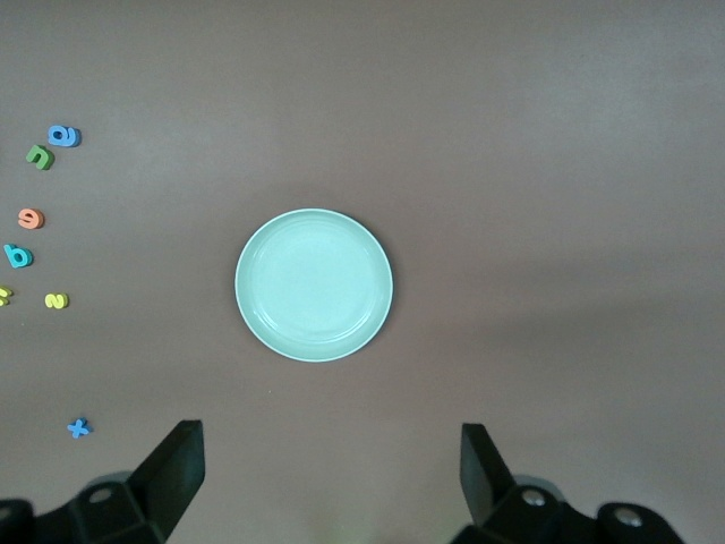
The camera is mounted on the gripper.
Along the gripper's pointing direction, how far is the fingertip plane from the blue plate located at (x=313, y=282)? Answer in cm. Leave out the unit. 41
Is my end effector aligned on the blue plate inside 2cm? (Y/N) N.
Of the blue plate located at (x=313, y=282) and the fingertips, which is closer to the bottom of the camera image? The fingertips.
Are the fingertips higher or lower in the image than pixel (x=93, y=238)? Lower.
